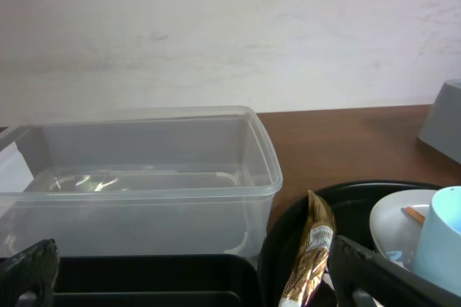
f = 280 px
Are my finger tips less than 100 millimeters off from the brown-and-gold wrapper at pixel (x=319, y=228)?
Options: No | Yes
No
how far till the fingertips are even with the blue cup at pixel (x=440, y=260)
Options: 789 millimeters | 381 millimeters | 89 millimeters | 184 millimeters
89 millimeters
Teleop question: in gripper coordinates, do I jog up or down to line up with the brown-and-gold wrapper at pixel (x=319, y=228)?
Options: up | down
down
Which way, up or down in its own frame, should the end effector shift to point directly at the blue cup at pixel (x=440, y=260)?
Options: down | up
down
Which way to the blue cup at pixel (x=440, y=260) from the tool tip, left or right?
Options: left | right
right
